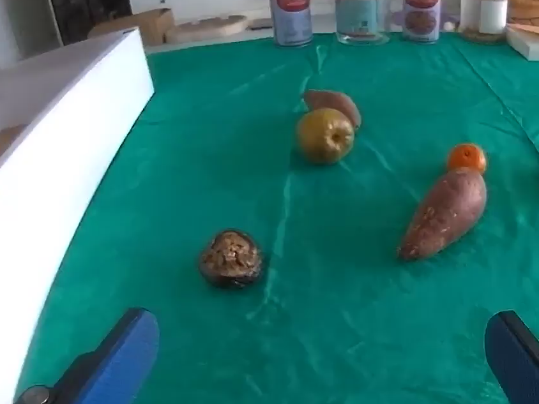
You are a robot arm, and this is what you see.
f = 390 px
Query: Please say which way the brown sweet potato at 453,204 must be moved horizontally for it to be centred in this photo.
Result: left
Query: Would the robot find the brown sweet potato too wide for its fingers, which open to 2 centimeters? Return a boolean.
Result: true
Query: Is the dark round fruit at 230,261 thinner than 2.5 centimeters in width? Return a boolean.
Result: false
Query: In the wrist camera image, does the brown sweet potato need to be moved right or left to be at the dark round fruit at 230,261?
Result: left
